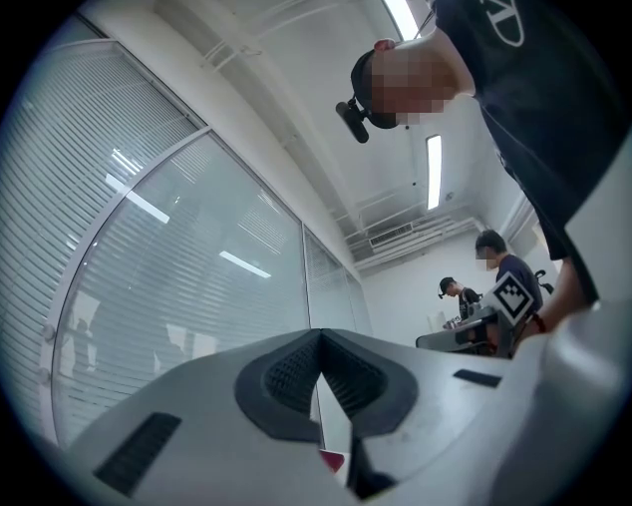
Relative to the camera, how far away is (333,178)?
7.251ft

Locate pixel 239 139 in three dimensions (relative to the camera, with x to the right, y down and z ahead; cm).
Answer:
(-64.3, -95.8, 100.5)

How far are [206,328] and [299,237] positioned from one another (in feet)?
3.50

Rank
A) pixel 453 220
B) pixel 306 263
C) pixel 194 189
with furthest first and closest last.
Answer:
1. pixel 453 220
2. pixel 306 263
3. pixel 194 189

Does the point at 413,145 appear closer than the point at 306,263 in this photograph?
No

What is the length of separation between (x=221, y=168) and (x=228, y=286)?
2.363 ft

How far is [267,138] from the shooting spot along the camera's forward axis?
155.7cm

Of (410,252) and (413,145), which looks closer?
(413,145)

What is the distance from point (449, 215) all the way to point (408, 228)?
1054mm

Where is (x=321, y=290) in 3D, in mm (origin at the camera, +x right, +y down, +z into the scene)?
(50, 345, 1340)

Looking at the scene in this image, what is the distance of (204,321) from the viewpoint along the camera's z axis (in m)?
0.43

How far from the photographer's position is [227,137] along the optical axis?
86.0 cm

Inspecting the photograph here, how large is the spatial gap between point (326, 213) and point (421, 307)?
8.805 feet

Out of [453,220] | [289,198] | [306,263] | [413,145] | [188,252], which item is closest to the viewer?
[188,252]

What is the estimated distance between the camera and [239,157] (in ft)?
3.07

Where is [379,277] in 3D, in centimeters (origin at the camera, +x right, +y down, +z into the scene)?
(145.5, 57.6, 328.2)

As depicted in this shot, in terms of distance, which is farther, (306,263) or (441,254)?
(441,254)

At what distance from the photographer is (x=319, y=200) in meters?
2.70

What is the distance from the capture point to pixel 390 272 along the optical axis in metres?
3.23

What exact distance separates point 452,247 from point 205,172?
4.29 meters

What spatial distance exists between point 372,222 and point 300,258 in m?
2.55

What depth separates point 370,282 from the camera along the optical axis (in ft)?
10.88

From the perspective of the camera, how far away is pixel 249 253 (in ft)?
2.50
